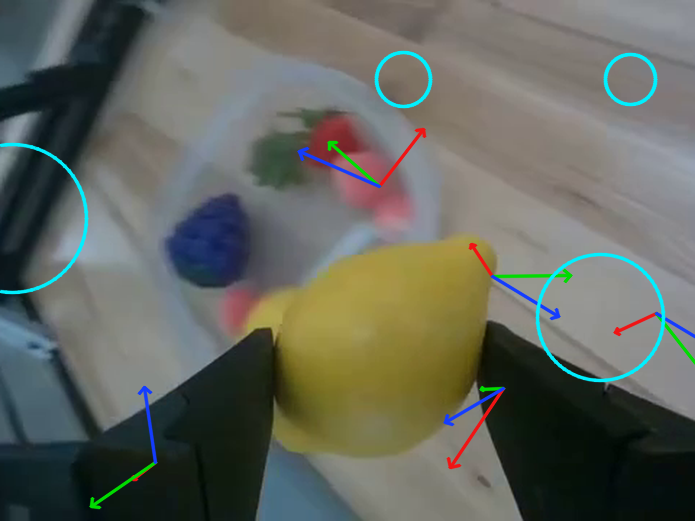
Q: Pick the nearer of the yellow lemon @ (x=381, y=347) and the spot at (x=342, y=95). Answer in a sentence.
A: From the camera's viewpoint, the closer of the yellow lemon @ (x=381, y=347) and the spot at (x=342, y=95) is the yellow lemon @ (x=381, y=347).
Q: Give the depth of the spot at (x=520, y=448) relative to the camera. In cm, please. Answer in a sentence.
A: The camera sees the spot at (x=520, y=448) at a depth of 8.4 centimeters.
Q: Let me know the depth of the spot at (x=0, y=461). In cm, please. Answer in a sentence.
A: The depth at the spot at (x=0, y=461) is 3.4 centimeters.
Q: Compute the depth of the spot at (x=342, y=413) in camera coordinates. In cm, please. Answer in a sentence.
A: From the lens, the spot at (x=342, y=413) is about 9.0 centimeters away.
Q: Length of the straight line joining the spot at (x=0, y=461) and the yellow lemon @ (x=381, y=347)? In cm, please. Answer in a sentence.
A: The spot at (x=0, y=461) and the yellow lemon @ (x=381, y=347) are 6.2 centimeters apart.
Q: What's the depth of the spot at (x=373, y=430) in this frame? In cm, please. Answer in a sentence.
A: The spot at (x=373, y=430) appears at a camera distance of 9.3 centimeters.
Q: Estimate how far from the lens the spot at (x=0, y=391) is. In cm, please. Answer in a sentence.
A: The range from the camera to the spot at (x=0, y=391) is 46.1 centimeters.
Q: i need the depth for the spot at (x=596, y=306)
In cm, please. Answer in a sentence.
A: The distance between the lens and the spot at (x=596, y=306) is 20.4 centimeters.
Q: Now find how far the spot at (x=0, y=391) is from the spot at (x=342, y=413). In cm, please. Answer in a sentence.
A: The estimated distance from the spot at (x=0, y=391) to the spot at (x=342, y=413) is 52.1 centimeters.
